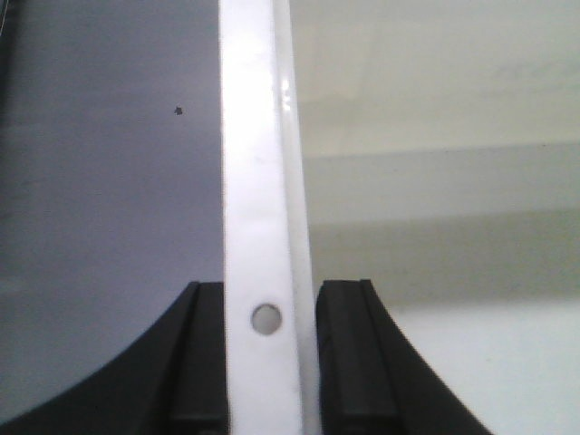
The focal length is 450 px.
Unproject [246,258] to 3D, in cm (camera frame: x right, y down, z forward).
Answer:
(-0.7, 1.3, 9.0)

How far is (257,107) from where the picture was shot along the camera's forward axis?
10.6cm

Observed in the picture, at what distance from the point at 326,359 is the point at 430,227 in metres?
0.514

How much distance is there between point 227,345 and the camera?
0.082 metres

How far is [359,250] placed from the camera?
1.722ft

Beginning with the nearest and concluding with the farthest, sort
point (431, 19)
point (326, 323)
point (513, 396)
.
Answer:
point (326, 323)
point (431, 19)
point (513, 396)

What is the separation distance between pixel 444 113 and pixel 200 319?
317 millimetres

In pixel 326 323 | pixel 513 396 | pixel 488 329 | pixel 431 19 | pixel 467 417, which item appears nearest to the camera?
pixel 467 417

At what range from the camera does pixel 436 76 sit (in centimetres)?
24.9

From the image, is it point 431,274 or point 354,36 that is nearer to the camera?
point 354,36

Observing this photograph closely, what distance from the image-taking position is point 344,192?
23.40 inches

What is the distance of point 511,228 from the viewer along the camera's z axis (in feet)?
1.945

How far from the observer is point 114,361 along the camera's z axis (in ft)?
0.262

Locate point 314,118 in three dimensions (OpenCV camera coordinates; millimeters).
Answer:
(25, -54, 312)

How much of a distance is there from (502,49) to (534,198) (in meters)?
0.476

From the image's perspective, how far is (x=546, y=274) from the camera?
52.6 cm

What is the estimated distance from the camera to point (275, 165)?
0.100 metres

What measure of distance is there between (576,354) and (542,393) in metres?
0.066

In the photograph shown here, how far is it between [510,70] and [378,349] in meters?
0.220

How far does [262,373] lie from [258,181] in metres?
0.040

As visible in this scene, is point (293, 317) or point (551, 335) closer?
point (293, 317)

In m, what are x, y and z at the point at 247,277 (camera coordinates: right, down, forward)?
(-0.006, 0.016, 0.087)
